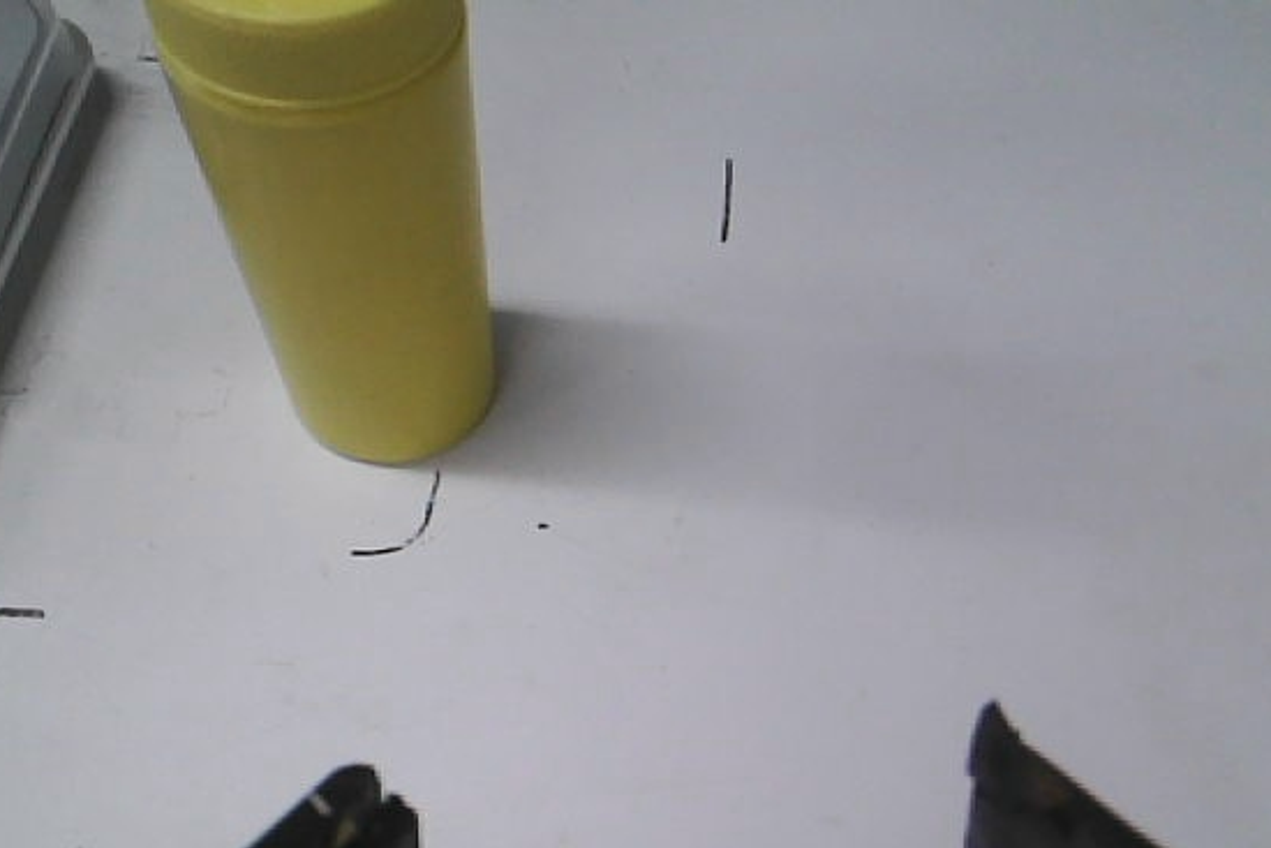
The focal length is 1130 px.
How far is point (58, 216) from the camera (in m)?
0.38
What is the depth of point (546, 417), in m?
0.36
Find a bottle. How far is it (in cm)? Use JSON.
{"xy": [329, 116], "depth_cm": 22.4}
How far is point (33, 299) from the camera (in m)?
0.36
